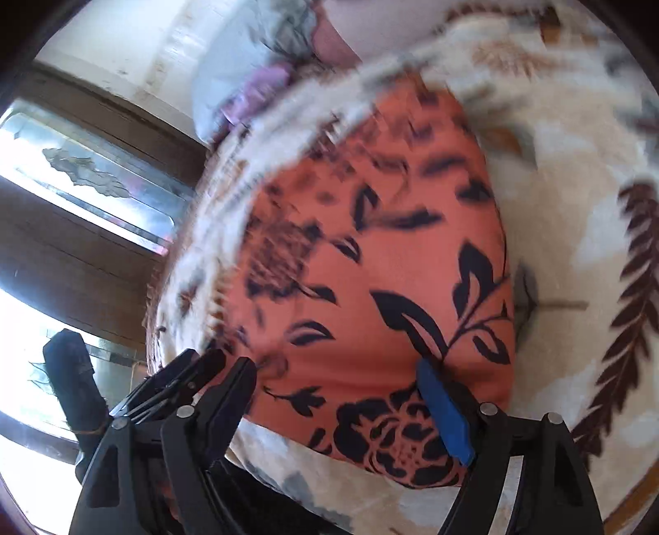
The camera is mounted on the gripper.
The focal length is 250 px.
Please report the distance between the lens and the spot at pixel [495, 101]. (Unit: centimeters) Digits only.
16.2
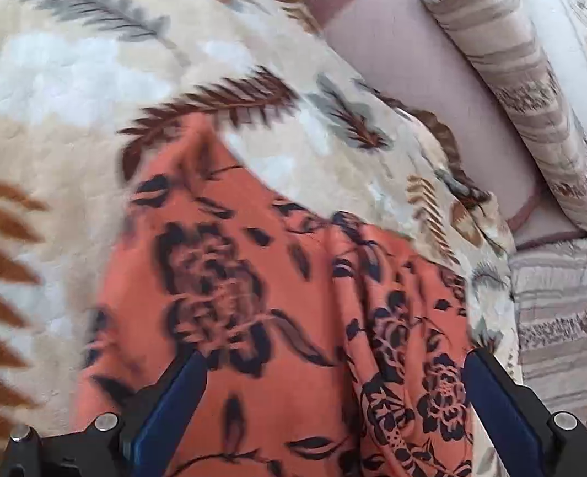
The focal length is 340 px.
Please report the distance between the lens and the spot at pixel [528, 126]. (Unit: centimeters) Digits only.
51.3
